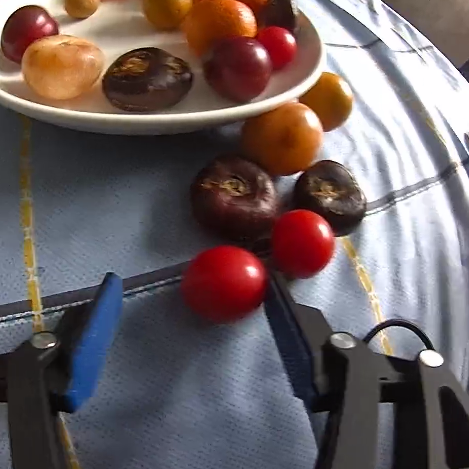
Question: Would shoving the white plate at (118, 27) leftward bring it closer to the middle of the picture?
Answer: no

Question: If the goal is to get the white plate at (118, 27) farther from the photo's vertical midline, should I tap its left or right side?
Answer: right

